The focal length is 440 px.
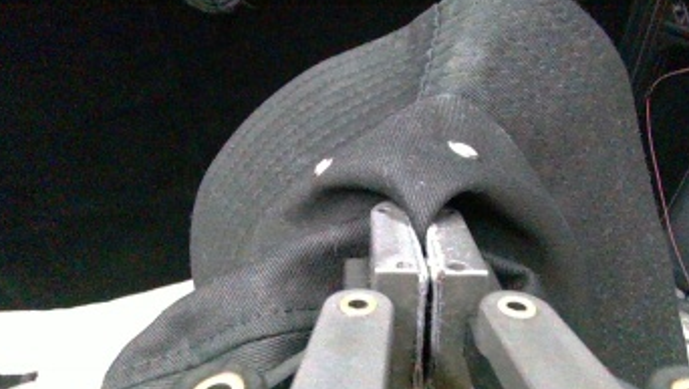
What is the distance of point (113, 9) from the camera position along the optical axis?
0.854 m

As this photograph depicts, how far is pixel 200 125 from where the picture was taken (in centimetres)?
102.5

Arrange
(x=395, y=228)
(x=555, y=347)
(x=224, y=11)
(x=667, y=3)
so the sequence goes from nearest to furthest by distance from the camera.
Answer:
(x=555, y=347) → (x=395, y=228) → (x=224, y=11) → (x=667, y=3)

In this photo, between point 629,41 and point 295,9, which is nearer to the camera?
point 295,9

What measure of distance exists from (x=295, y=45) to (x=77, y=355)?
0.918 meters

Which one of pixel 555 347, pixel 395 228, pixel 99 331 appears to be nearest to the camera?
pixel 555 347

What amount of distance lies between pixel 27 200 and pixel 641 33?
4.934 feet

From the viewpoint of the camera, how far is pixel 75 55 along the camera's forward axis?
2.892 ft

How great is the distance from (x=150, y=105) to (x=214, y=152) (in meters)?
0.173

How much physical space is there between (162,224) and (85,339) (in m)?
0.348

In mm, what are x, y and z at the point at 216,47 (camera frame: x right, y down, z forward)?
(-268, -310, 940)

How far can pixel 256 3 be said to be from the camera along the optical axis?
914 millimetres

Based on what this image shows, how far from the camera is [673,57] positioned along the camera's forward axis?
42.77 inches

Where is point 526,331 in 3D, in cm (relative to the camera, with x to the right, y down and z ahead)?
(2.7, 2.0, 6.3)

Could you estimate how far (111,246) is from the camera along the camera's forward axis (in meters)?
1.142

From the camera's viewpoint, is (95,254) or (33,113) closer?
(33,113)

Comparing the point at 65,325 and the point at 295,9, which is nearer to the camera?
the point at 295,9

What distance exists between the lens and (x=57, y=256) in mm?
1121

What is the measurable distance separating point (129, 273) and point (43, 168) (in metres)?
0.355

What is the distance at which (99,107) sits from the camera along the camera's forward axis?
946mm

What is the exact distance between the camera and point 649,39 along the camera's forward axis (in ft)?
3.422

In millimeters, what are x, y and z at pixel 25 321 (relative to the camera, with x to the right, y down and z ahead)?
(-852, 341, 1201)

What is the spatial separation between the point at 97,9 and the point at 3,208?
515 mm
